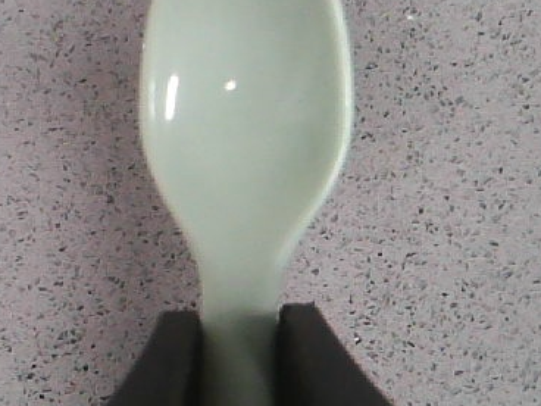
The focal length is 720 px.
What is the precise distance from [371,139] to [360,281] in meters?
0.053

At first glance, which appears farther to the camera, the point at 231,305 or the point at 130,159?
the point at 130,159

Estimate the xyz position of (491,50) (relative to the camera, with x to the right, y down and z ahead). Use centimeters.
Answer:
(8.4, -5.8, 27.9)

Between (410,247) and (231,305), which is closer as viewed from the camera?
(231,305)

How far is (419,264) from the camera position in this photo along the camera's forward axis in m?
0.269

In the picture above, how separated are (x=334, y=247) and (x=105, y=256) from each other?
85 mm

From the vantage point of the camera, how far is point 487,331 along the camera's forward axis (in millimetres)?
267

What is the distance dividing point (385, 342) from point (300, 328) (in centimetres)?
16.5

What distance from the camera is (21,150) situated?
26.9 cm

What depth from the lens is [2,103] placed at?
271 mm

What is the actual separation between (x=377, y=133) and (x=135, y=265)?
4.03 inches

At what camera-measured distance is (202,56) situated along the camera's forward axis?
11.8cm

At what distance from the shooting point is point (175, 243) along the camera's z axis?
26.7 centimetres

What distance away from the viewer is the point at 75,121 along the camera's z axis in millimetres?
271

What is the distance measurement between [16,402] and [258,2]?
0.197 meters

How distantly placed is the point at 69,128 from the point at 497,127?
16.1 centimetres

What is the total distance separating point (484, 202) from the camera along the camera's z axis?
0.892 ft

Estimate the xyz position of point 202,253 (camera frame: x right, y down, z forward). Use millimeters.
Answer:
(-11, 8, 114)

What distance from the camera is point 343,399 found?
0.089 meters

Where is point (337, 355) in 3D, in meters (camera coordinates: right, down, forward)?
(0.009, 0.021, 0.100)
